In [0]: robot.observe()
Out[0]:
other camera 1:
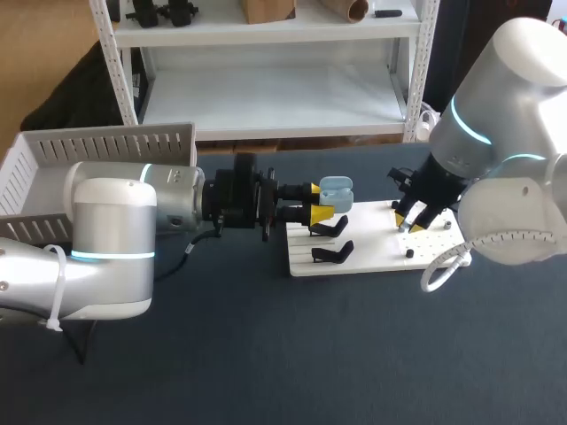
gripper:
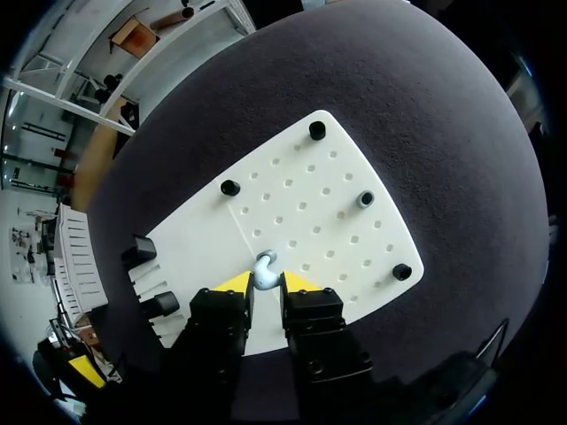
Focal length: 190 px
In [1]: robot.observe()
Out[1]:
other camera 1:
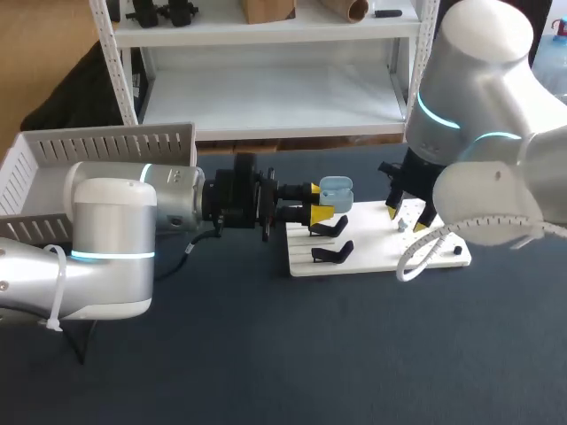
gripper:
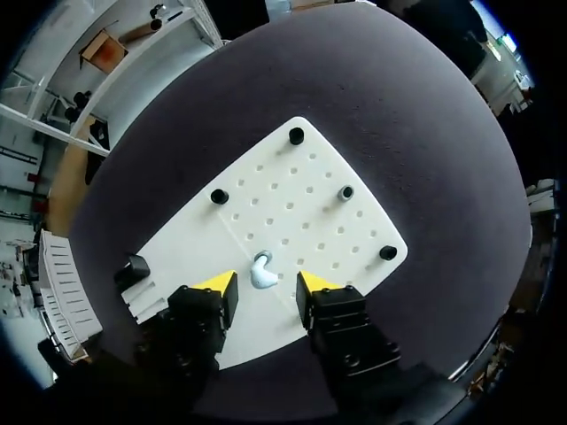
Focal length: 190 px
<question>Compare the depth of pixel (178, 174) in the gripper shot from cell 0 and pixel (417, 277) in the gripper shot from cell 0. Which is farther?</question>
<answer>pixel (178, 174) in the gripper shot from cell 0</answer>
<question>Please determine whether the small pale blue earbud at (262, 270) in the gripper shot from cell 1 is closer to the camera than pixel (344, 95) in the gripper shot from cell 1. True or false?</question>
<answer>true</answer>
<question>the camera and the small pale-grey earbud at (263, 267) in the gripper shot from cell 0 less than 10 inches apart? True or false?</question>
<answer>true</answer>
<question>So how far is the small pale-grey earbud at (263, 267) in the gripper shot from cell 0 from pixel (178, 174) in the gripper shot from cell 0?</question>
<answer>5.4 inches</answer>
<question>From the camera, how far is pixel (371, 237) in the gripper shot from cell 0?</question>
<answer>4.7 inches</answer>
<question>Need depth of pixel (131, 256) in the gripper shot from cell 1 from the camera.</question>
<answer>5.3 inches</answer>
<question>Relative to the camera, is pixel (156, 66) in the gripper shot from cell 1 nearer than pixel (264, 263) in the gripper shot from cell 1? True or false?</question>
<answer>false</answer>
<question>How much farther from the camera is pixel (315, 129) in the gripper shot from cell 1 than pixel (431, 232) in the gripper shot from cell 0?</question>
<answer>1.7 inches</answer>
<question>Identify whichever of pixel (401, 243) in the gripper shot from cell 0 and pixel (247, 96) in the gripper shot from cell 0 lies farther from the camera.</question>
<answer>pixel (247, 96) in the gripper shot from cell 0</answer>
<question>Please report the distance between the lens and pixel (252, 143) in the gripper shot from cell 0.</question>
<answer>6.3 inches</answer>
